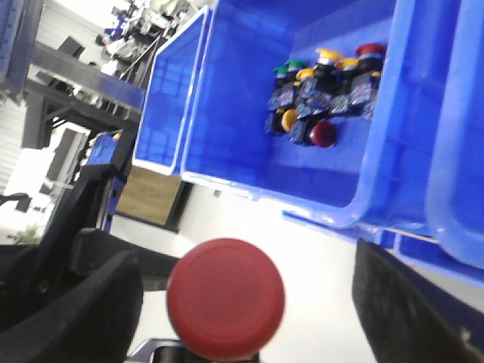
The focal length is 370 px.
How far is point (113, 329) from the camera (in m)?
0.094
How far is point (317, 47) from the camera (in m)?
0.618
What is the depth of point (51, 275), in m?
0.176
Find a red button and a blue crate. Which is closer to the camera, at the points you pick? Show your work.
Red button: at (225, 289), depth ~ 11.9 cm
Blue crate: at (162, 135), depth ~ 104.8 cm
Depths: 11.9 < 104.8
Answer: red button
